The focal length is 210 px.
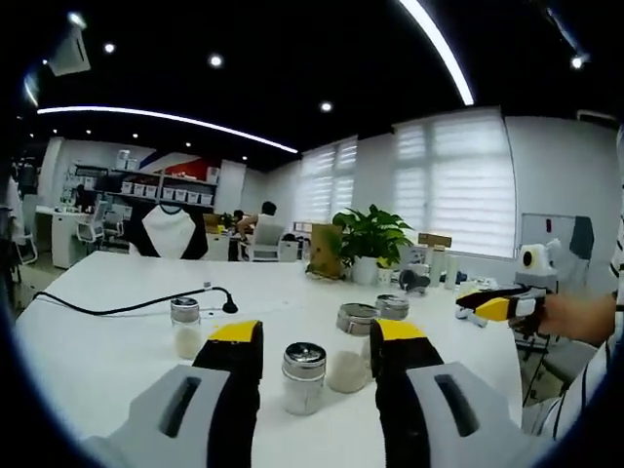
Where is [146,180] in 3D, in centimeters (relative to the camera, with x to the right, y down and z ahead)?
(-396.1, -116.3, 337.1)

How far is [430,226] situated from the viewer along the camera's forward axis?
220.3 cm

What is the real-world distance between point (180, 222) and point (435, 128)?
2.931 m

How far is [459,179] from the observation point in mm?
1934

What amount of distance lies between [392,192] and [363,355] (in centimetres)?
269.6

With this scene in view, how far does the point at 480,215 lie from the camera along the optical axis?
1738mm

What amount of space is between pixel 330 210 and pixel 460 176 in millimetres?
2253

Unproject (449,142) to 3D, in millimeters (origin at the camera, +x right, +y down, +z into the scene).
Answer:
(1648, -1113, 2017)

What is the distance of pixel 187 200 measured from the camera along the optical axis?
3983 millimetres

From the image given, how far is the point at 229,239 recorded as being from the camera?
2.696 m

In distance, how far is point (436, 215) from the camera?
2.154 metres

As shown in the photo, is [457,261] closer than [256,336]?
No

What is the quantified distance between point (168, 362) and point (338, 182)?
3.526 m

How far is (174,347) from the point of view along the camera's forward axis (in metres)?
0.224

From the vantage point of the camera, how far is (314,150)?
13.621 ft

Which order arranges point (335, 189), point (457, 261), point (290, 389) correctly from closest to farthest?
point (290, 389) < point (457, 261) < point (335, 189)

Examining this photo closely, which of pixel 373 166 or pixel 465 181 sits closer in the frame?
pixel 465 181

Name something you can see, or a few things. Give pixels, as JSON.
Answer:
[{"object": "white table", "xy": [117, 380]}, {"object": "black cable", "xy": [117, 309]}]
